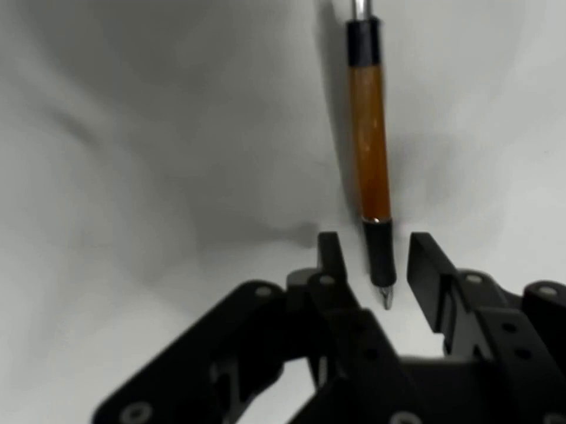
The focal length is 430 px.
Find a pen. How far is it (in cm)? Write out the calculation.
Location: (369, 141)
Edge pixels: (354, 155), (386, 153)
Apparent size = √((386 − 354)² + (155 − 153)²) = 32 px
Actual size ≈ 1.2 cm
Depth = focal length × actual size ÷ apparent size = 430 × 1.2 ÷ 32 = 16.1 cm
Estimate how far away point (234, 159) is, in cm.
17.0
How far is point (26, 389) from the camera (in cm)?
19.8
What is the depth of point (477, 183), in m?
0.192
